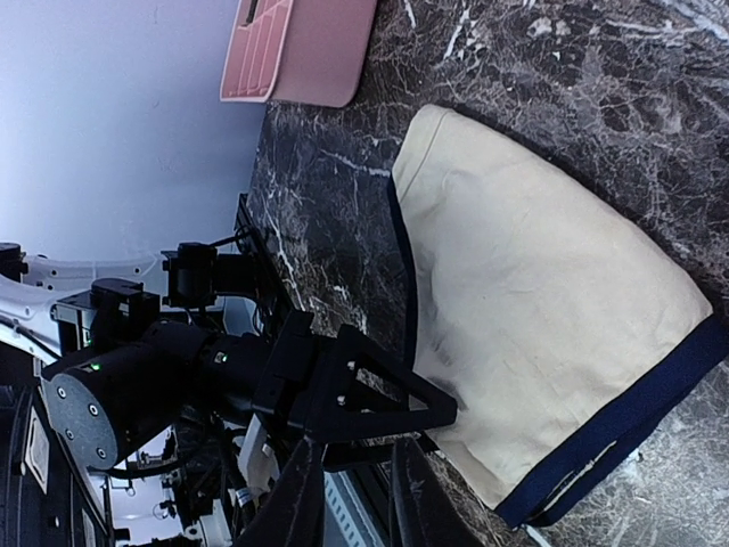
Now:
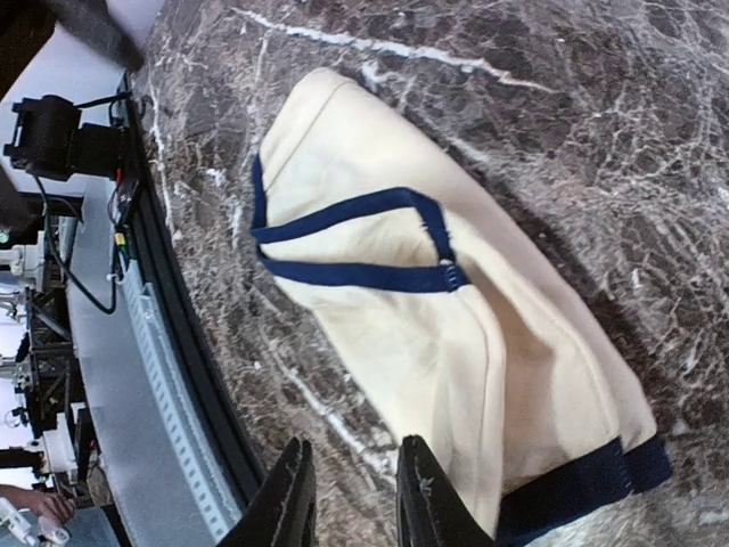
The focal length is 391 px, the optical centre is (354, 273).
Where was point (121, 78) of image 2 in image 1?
[237, 205]
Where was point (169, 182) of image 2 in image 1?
[303, 298]
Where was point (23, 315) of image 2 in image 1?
hidden
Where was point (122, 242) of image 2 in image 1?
hidden
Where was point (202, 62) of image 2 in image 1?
[309, 197]
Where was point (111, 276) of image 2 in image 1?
hidden
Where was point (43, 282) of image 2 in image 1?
hidden
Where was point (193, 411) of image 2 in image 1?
[346, 475]
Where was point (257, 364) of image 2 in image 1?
hidden
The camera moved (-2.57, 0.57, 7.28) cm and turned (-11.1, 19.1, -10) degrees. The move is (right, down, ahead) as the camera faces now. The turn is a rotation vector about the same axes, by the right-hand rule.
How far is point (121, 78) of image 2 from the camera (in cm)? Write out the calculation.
In image 1: (237, 205)
Lens distortion: too large to triangulate
Depth ≈ 51.2 cm
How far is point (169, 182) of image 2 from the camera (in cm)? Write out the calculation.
In image 1: (303, 298)
Lens distortion: too large to triangulate
Depth ≈ 31.6 cm
